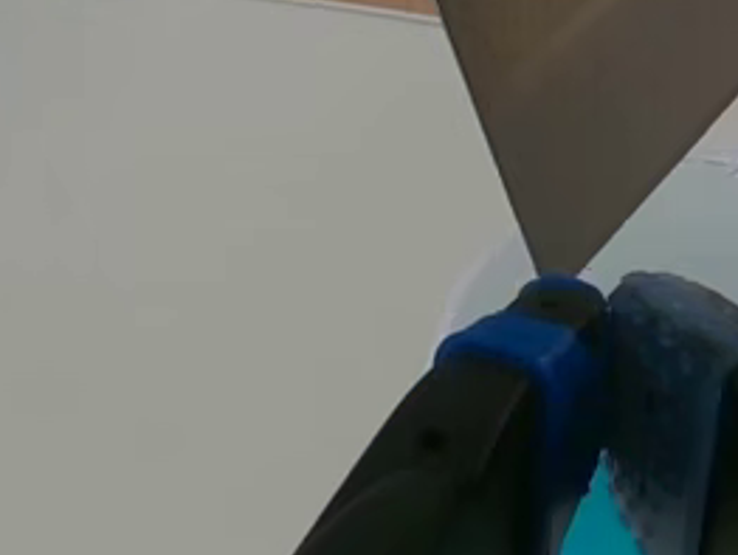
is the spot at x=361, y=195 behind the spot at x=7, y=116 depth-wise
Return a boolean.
False
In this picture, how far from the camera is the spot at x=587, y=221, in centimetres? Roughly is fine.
Roughly 14 centimeters.
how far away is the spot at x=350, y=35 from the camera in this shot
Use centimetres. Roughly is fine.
Roughly 39 centimeters.
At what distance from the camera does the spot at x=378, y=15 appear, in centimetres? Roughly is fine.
Roughly 39 centimeters.
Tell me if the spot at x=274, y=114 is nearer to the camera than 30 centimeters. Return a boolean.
False
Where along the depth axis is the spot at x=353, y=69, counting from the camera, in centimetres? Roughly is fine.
Roughly 38 centimeters.
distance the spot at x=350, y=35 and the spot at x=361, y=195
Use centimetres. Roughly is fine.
Roughly 7 centimeters.
